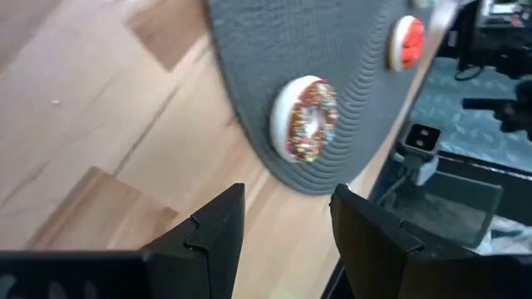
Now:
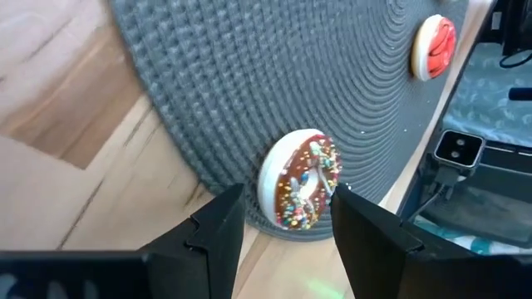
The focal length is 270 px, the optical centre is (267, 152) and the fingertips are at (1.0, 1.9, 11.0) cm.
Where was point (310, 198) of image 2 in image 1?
[312, 136]
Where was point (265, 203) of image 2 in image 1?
[279, 130]
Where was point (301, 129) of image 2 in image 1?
[308, 76]
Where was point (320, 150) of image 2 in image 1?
[324, 91]
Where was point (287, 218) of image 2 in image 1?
[296, 143]
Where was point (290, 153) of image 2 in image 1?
[302, 88]
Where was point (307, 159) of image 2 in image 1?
[315, 96]
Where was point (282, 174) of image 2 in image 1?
[295, 103]
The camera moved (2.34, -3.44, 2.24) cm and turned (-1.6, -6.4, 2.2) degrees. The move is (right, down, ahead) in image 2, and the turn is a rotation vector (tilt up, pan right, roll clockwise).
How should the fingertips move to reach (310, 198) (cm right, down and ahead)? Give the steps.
Same point in image 1: (312, 136)
Lens distortion: small
Without the rotation = (312, 136) rotated by (1.6, 6.4, -2.2) degrees = (343, 126)
Parallax in y = 126 - 198 = -72 px
Pixels from centre = 126 - 152 = -26 px
Depth = (focal length * move down - pixels from centre * move ahead) / parallax = (270 * (-3.44) - (-26) * 2.24) / (-72) = (-928.8 - (-58.24)) / (-72) = -870.56 / (-72) = 12.1 cm
Right of the camera = (x - centre x) * depth / focal length = (310 - 267) * 12.1 / 270 = 1.9 cm
Down from the camera = (y - centre y) * depth / focal length = (198 - 152) * 12.1 / 270 = 2.1 cm
Offset = (right, down, depth) - fingertips = (1.9, 2.1, 12.1) - (1.0, 1.9, 11.0) = (0.9, 0.2, 1.1) cm
Between the fingers? maybe
